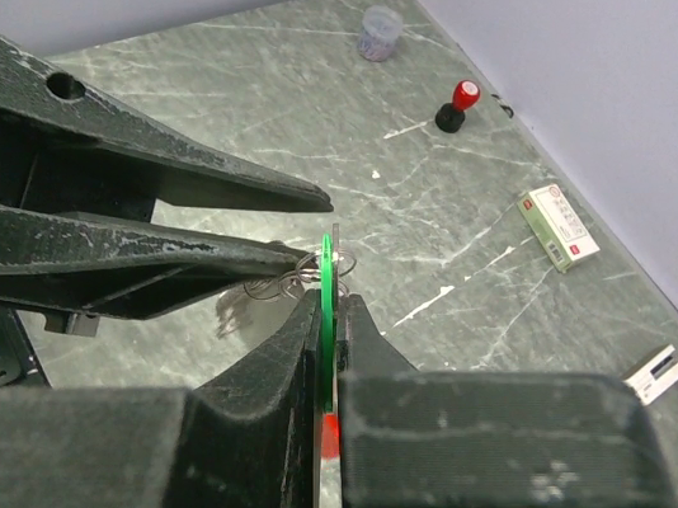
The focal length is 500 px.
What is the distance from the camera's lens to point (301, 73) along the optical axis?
2.325ft

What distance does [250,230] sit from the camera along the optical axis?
58.9 cm

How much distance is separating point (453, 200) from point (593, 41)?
0.282 metres

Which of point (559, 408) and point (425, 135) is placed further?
point (425, 135)

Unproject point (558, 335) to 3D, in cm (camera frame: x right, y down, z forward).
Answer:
(28.1, 10.5, 63.1)

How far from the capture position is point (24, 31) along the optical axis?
0.600m

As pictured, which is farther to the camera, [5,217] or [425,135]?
[425,135]

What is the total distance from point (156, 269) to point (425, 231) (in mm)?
524

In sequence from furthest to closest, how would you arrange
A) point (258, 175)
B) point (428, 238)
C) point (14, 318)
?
point (428, 238)
point (14, 318)
point (258, 175)

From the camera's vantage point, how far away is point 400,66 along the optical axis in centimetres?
76.1

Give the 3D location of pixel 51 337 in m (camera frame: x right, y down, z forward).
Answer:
(-0.279, 0.080, 0.493)

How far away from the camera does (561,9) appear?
2.166ft

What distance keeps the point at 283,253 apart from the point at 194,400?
11.6cm

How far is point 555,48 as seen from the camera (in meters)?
0.695

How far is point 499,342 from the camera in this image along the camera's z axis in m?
0.607

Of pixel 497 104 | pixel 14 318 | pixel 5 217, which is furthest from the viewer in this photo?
pixel 497 104

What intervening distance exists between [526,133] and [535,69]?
98 mm

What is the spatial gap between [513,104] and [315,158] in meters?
0.366

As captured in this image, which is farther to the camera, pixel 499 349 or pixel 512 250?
pixel 512 250

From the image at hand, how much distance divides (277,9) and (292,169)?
289mm

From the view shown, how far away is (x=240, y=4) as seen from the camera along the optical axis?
0.751m

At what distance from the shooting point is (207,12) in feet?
2.390

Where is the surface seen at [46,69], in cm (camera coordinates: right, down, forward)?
(-7.9, -5.0, 13.5)
